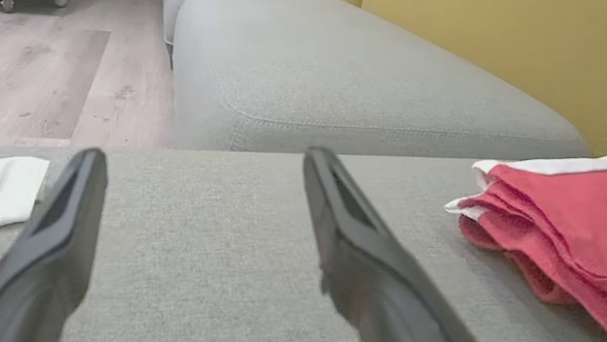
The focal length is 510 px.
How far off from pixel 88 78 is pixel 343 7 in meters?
0.85

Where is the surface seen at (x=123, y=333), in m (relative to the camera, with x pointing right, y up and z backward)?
(-0.085, -0.077, -0.235)

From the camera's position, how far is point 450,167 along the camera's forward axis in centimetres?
49.3

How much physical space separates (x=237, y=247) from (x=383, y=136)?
1.377 feet

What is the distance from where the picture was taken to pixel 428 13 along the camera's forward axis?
1303mm

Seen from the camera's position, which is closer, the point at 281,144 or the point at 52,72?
the point at 281,144

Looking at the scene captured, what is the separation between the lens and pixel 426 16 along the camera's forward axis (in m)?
1.31

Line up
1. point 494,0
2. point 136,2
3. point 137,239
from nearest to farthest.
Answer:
point 137,239 < point 494,0 < point 136,2

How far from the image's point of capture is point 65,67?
5.351ft

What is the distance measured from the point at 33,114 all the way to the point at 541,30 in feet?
3.90

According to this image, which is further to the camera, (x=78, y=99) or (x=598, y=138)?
(x=78, y=99)

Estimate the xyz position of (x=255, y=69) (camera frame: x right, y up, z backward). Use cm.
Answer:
(-7.2, 15.5, -76.5)

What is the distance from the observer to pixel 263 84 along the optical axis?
0.71 meters

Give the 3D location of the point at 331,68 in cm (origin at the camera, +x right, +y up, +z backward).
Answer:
(4.3, 15.7, -78.9)

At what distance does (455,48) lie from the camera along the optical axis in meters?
1.18

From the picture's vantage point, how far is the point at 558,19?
36.24 inches

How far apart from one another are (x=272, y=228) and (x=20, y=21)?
227.8cm

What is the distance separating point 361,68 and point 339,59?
46 mm

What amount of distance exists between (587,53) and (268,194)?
0.70 m

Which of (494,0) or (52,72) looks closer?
(494,0)

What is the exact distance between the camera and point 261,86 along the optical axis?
0.71 meters

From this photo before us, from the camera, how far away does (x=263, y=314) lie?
26.6cm

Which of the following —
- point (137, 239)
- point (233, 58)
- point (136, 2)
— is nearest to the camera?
point (137, 239)
